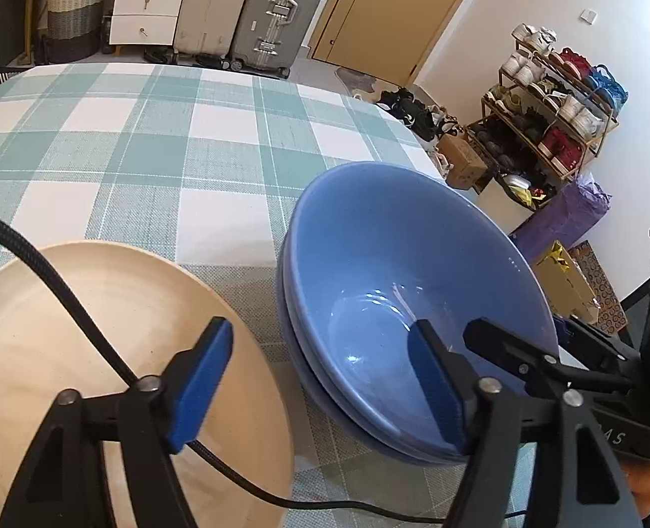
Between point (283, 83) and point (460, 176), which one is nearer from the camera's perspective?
point (283, 83)

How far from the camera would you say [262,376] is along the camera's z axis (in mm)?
189

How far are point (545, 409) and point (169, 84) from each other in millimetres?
583

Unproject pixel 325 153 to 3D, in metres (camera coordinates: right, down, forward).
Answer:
(0.001, -0.164, 0.434)

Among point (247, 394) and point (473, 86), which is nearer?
point (247, 394)

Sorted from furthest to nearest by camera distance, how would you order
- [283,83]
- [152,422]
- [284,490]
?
[283,83], [284,490], [152,422]

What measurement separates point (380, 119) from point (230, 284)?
20.53 inches

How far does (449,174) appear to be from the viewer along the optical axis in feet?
6.13

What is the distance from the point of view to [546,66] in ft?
4.61

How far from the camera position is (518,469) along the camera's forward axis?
23.6 centimetres

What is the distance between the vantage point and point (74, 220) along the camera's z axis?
21.7 centimetres

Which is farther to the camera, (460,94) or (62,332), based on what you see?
(460,94)

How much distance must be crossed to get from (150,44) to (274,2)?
32.42 inches

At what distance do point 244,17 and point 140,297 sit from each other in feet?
6.43

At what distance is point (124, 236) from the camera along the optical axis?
23.5 cm

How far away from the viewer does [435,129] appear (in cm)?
217.7

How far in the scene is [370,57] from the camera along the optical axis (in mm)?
2456

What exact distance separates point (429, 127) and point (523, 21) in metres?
1.45

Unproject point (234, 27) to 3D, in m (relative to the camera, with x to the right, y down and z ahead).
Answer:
(-0.563, -1.470, 1.432)

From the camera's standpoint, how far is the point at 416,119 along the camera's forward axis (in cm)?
208.6

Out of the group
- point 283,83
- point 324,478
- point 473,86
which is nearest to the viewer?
point 324,478

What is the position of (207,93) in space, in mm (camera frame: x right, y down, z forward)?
(-194, -279, 422)

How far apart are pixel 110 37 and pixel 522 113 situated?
9.616ft
